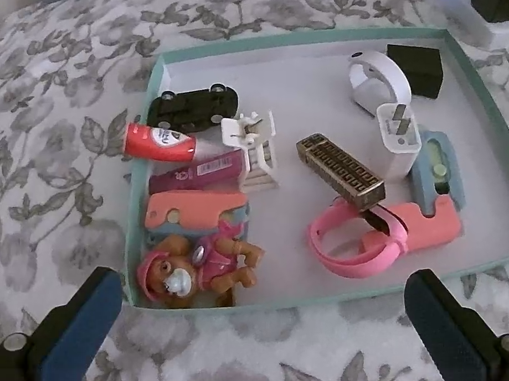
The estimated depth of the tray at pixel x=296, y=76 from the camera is 12.1 inches.
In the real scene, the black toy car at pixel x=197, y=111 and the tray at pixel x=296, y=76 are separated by 4.0 inches, point to point.
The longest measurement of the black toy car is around 3.0 inches.
